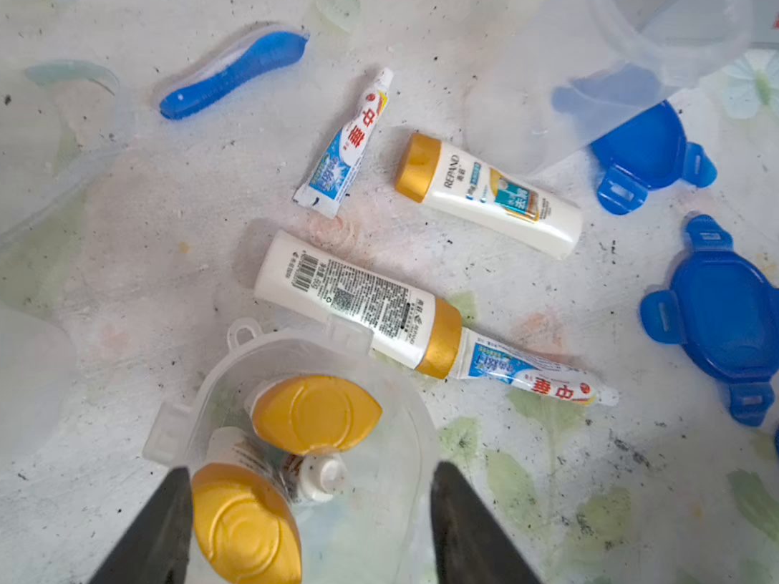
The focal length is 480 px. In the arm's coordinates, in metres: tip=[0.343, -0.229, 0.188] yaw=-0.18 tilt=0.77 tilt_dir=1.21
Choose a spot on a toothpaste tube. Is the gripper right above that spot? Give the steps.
Toothpaste tube: at (326, 187)
Going straight down, the gripper lands at: (285, 450)
Gap right in the image ≈ 0.034 m
Gap up in the image ≈ 0.124 m
Image right, in the arm's axes = (cos(yaw), sin(yaw)) = (cos(-0.18), sin(-0.18)) = (0.984, -0.179)
Image up, in the arm's axes = (-sin(yaw), cos(yaw)) = (0.179, 0.984)
Move = gap right × image right + gap up × image up = 0.034 × (0.984, -0.179) + 0.124 × (0.179, 0.984) = (0.056, 0.116) m
Goal = tip + move = (0.343, -0.229) + (0.056, 0.116) = (0.399, -0.113) m
Length of the move = √(0.056² + 0.116²) = 0.129 m
Lined up (within 0.02 m)? 0.129 ≥ 0.02, so no
